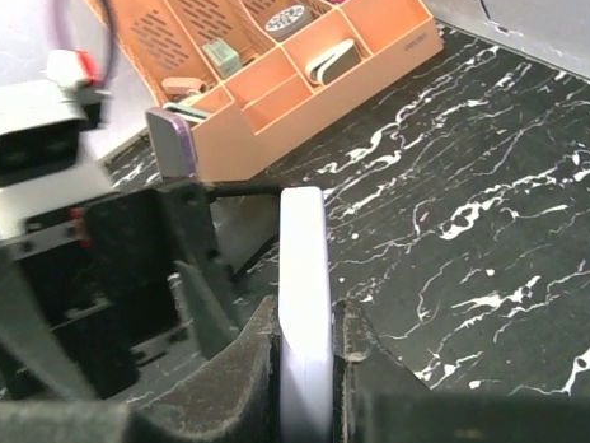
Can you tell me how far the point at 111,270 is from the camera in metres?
0.285

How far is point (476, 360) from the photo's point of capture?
35.2 cm

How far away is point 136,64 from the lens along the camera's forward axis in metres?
0.769

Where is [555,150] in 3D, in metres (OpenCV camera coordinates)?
(0.218, -0.059, 0.446)

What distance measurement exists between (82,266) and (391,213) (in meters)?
0.286

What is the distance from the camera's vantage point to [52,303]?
276mm

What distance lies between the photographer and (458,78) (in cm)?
59.2

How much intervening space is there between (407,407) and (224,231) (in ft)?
1.871

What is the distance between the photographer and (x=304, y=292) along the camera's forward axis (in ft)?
0.414

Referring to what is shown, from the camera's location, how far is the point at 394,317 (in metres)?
0.411

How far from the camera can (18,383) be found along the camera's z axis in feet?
0.841

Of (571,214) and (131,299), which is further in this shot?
(571,214)

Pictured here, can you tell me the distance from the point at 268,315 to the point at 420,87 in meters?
0.540

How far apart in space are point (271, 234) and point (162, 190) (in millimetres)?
262

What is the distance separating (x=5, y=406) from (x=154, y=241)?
270mm

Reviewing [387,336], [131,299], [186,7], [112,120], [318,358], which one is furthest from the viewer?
[112,120]

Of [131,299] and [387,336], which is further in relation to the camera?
[387,336]

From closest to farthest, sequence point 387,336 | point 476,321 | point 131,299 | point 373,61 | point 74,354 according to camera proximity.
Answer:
point 74,354
point 131,299
point 476,321
point 387,336
point 373,61

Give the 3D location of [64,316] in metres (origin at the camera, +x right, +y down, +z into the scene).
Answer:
(-0.112, 0.047, 0.278)

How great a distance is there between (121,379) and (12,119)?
13.9 centimetres

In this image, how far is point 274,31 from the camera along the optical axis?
2.400 feet

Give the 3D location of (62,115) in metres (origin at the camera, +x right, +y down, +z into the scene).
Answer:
(-0.100, -0.046, 0.250)
